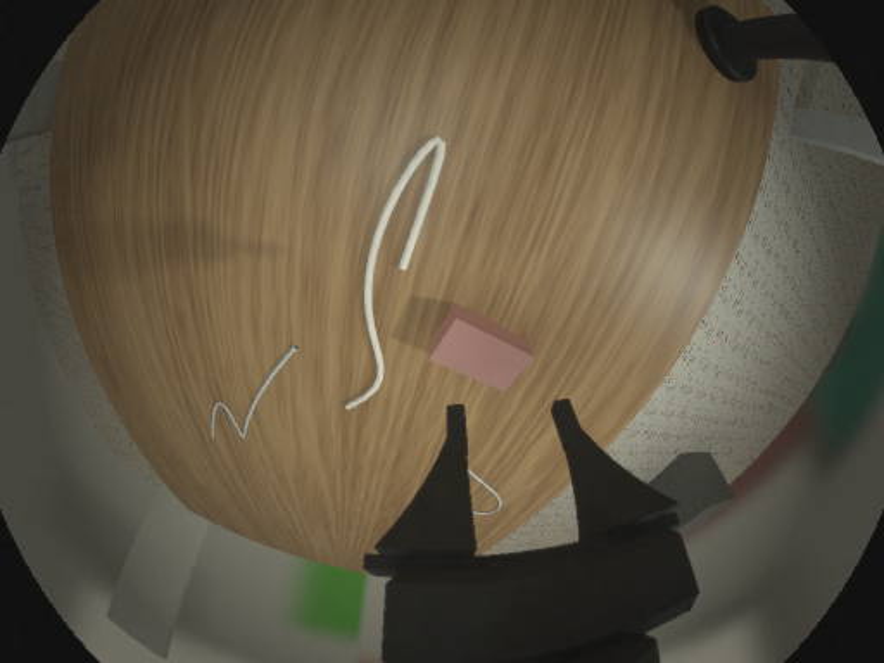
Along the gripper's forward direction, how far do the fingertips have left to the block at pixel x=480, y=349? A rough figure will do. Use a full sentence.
In the gripper's forward direction, the gap from the tips to the block at pixel x=480, y=349 measures 0.11 m.

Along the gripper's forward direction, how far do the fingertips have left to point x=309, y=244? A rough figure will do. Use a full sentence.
In the gripper's forward direction, the gap from the tips to point x=309, y=244 measures 0.15 m.

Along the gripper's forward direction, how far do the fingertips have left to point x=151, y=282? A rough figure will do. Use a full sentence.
In the gripper's forward direction, the gap from the tips to point x=151, y=282 measures 0.15 m.

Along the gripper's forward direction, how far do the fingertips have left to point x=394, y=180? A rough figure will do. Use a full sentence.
In the gripper's forward direction, the gap from the tips to point x=394, y=180 measures 0.15 m.

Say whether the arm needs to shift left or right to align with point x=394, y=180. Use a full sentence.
The side of the gripper that point x=394, y=180 is on is the left.

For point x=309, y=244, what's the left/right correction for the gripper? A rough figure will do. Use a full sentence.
Laterally, point x=309, y=244 lies away from the gripper tips by 0.15 m to the left.

